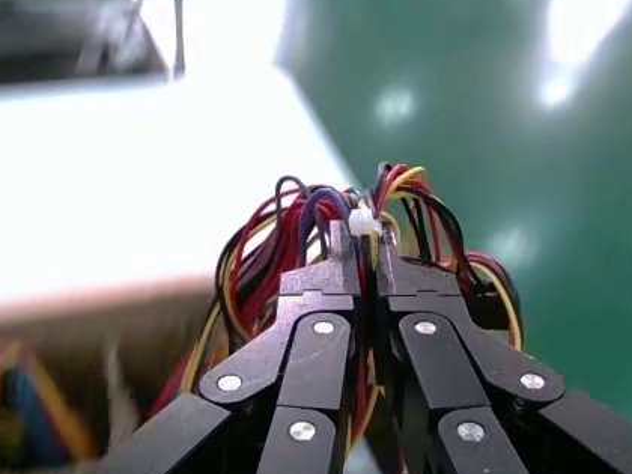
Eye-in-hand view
camera depth of the spot at 26,327 ... 0.340 m
dist the spot at 26,327 to the spot at 539,419 ... 0.307 m
camera depth of the spot at 95,435 ... 0.328 m
the spot at 200,447 distance to camera ... 0.089 m
distance from camera to the spot at 88,402 ... 0.356 m
the spot at 539,419 depth value ... 0.095 m
the spot at 128,318 or the spot at 336,379 in front ... The spot at 336,379
Euclidean distance the spot at 336,379 to the spot at 200,447 ... 0.024 m
